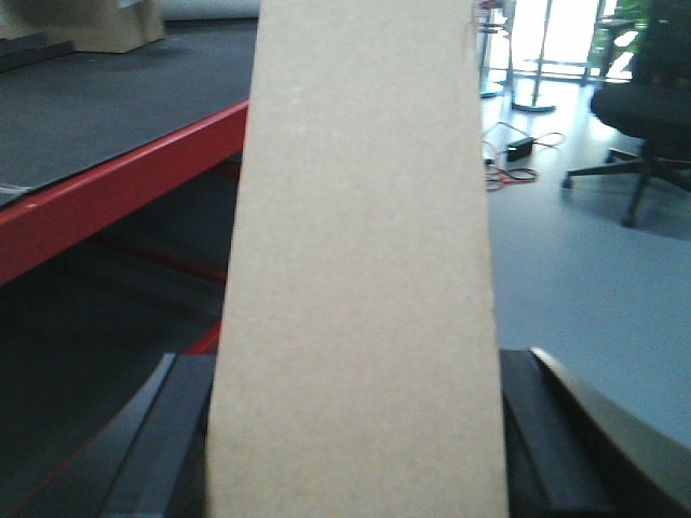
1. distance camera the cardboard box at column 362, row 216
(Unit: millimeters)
93 mm
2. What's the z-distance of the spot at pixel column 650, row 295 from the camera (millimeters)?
1780 mm
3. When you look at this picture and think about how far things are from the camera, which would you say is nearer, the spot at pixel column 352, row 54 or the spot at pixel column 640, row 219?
the spot at pixel column 352, row 54
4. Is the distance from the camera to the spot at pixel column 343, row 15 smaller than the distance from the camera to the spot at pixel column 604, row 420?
nope
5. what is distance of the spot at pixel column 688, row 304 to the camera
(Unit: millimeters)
1733 mm
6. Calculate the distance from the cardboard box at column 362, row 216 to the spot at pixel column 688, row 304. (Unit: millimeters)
1989 mm
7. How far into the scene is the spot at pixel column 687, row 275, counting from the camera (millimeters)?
1854 mm
